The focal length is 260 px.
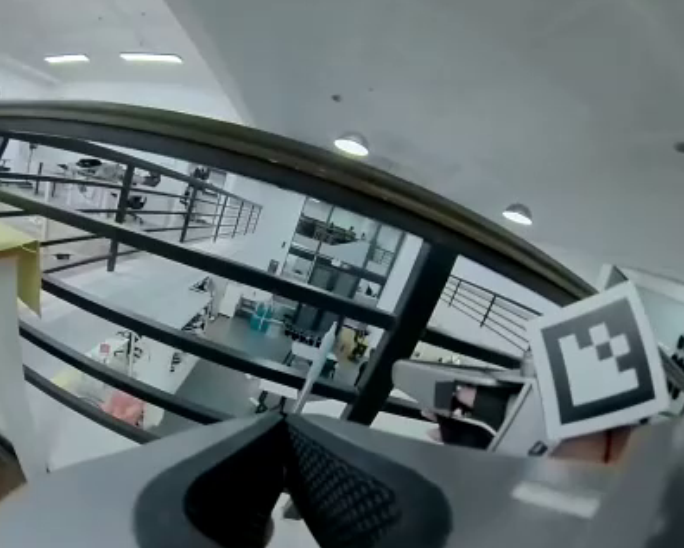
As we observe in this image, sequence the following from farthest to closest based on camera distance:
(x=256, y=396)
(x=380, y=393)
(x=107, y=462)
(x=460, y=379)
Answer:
1. (x=256, y=396)
2. (x=380, y=393)
3. (x=460, y=379)
4. (x=107, y=462)

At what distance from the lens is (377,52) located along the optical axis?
9.262 feet

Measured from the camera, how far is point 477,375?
17.0 centimetres

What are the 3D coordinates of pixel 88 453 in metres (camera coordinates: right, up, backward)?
(-0.681, -0.523, -0.417)

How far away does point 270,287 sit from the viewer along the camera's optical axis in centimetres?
43.9

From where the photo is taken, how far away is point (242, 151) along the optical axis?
374 mm

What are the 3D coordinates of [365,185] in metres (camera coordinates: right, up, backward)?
(0.040, 0.141, -0.418)

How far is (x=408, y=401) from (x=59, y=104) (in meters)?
0.995

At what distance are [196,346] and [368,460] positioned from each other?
0.483 metres

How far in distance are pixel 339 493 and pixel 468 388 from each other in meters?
0.131

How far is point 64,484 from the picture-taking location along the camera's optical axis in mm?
30

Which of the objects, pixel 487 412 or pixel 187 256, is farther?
pixel 187 256

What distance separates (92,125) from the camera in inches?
12.21

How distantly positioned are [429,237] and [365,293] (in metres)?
7.104

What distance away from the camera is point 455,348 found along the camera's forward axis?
0.529 m

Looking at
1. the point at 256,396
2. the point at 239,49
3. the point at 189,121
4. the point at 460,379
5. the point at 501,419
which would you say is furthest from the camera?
the point at 256,396

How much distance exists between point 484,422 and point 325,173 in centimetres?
37.4

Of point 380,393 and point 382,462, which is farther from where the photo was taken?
point 380,393

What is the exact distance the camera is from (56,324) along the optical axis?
32.54 inches

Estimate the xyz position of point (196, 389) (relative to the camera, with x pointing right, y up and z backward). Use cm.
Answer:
(-251.7, -210.0, -388.9)

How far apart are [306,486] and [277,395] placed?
493.8cm

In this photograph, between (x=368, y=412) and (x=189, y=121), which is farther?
(x=368, y=412)

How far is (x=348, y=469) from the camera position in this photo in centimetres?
6.9
